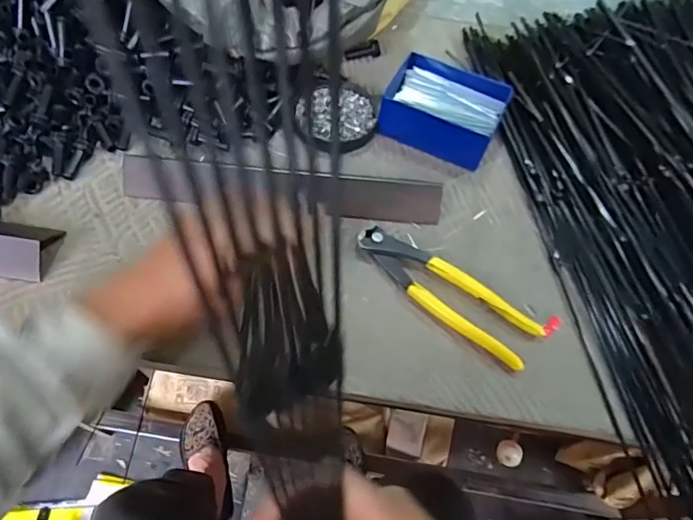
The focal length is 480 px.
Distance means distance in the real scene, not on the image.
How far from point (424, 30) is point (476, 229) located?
0.966 feet

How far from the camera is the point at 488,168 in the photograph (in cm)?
48.5

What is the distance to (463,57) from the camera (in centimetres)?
57.3

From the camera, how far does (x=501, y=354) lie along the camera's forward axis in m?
0.37

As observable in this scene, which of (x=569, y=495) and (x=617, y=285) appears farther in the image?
(x=569, y=495)

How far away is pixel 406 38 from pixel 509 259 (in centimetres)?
31.9

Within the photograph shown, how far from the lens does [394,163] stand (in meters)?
0.48

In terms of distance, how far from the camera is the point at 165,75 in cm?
45.9

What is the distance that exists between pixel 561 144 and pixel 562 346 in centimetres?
20.5

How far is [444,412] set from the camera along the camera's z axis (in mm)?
356

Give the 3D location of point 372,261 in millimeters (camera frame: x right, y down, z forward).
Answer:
(22, 2, 412)

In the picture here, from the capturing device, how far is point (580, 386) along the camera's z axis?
1.237ft

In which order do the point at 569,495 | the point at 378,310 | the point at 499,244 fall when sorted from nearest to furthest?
the point at 378,310, the point at 499,244, the point at 569,495

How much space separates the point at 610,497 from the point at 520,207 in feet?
2.56

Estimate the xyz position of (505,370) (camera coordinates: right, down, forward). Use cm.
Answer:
(12.4, 8.8, 37.8)

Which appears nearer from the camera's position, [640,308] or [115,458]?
[640,308]

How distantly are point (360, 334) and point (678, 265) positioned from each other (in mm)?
262

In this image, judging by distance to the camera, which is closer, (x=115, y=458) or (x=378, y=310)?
(x=378, y=310)

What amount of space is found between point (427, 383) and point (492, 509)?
2.712 ft

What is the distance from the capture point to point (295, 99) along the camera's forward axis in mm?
486

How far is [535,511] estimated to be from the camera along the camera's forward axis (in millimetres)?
1106

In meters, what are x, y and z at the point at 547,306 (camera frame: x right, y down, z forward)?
(0.168, 0.040, 0.407)

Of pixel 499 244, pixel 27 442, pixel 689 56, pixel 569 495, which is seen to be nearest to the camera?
pixel 27 442
